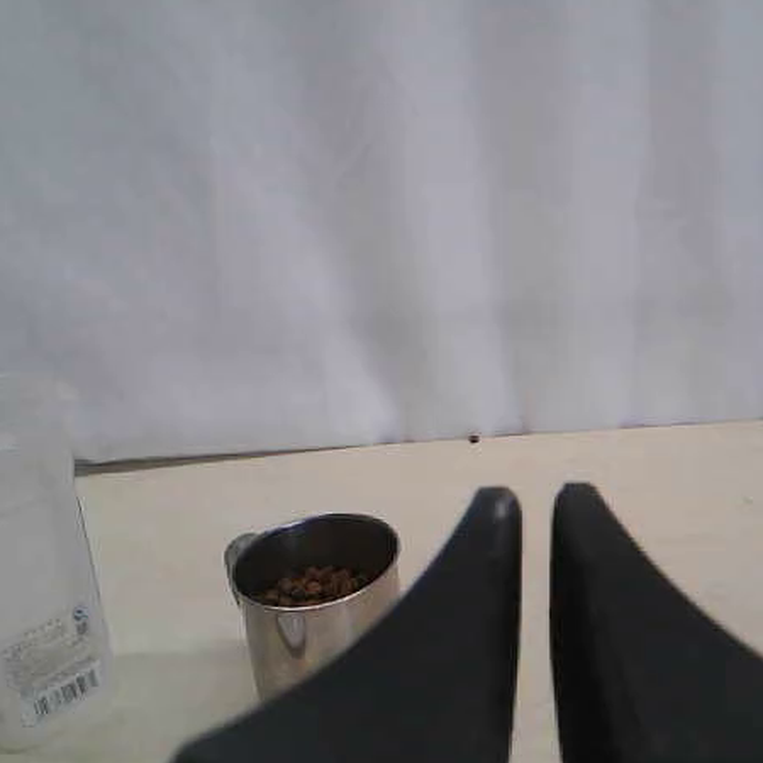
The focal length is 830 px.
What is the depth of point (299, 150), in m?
0.638
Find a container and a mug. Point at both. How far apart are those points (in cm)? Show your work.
Container: at (26, 558), depth ≈ 39.1 cm
Mug: at (314, 616), depth ≈ 38.2 cm
Gap across the image ≈ 13.7 cm
Depth gap = 39.1 - 38.2 = 0.9 cm
Distance = √(gap across the image² + depth gap²) = √(13.7² + 0.9²) = 13.7 cm
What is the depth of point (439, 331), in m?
0.696
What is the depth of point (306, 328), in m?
0.684
